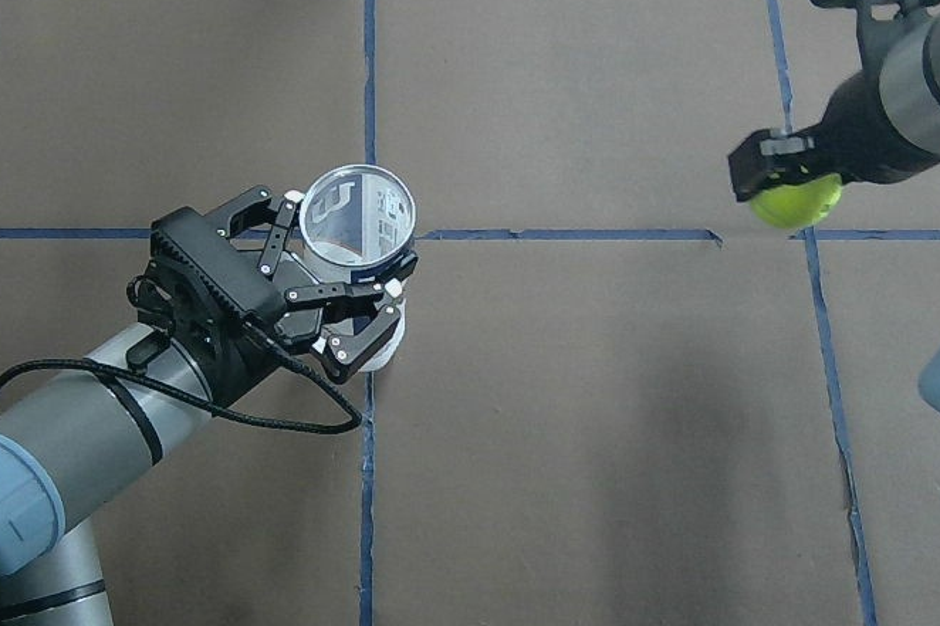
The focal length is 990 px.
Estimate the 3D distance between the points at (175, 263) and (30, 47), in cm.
55.1
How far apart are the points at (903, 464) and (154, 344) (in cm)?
62.4
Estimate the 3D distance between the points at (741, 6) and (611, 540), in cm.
55.7
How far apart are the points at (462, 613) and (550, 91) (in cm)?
49.6
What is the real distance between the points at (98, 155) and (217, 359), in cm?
44.7
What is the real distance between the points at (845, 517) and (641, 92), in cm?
42.9
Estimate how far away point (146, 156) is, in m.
0.927
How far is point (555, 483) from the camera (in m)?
0.818
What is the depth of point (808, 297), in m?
0.879
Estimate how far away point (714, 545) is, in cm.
80.0
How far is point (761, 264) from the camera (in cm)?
89.1
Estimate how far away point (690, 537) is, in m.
0.803
